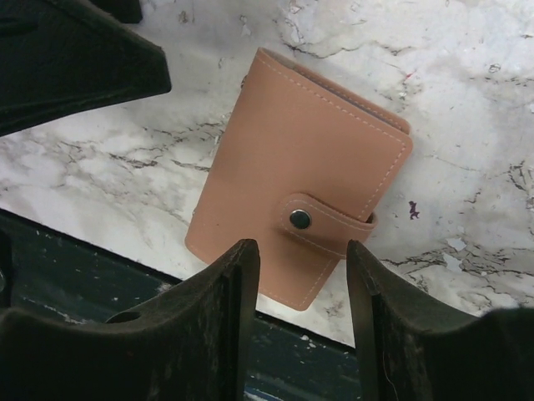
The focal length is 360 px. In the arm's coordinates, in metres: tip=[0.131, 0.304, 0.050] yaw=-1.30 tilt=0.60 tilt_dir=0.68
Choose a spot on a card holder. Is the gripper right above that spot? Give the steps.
Card holder: at (313, 152)
Where the gripper would land: (311, 235)
Error right in the picture ≈ 0.001 m
Error up in the picture ≈ 0.037 m
Picture right, in the arm's axes = (cos(yaw), sin(yaw)) = (cos(-1.30), sin(-1.30)) = (0.267, -0.964)
Picture up, in the arm's axes = (-sin(yaw), cos(yaw)) = (0.964, 0.267)
Move = error right × picture right + error up × picture up = 0.001 × (0.267, -0.964) + 0.037 × (0.964, 0.267) = (0.036, 0.009) m
Goal = tip + move = (0.131, 0.304) + (0.036, 0.009) = (0.167, 0.313) m
Length of the move = √(0.036² + 0.009²) = 0.037 m
Lined up (within 0.02 m)? 0.037 ≥ 0.02, so no
